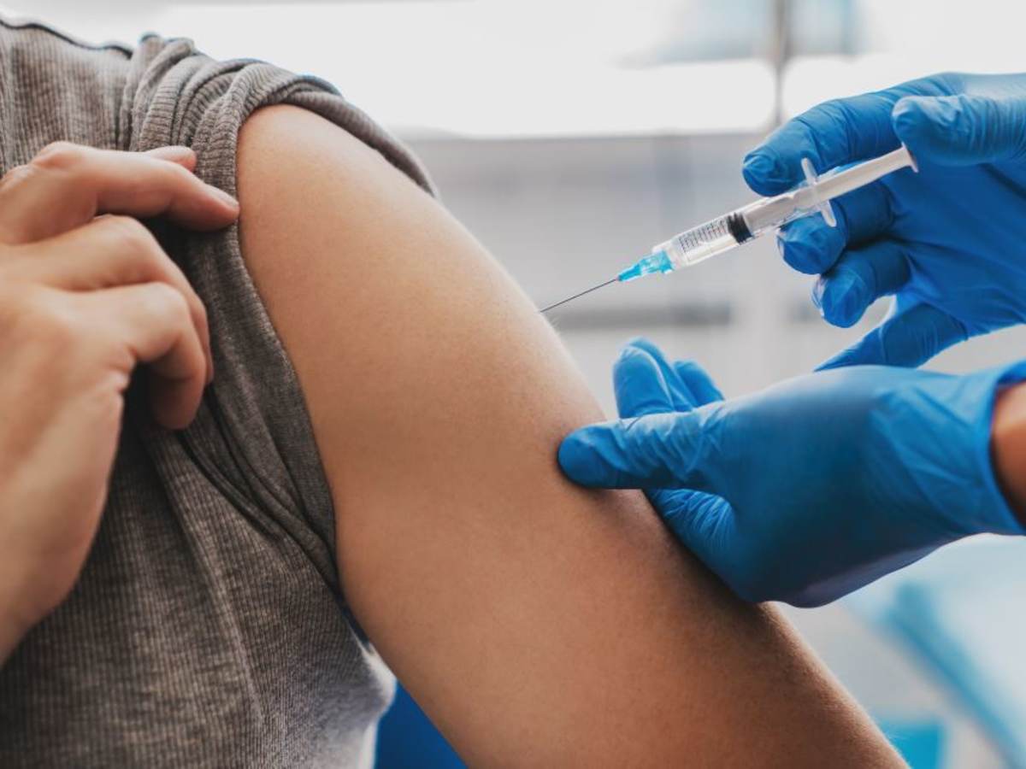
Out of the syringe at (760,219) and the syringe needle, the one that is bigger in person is the syringe.
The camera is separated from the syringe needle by 511 mm.
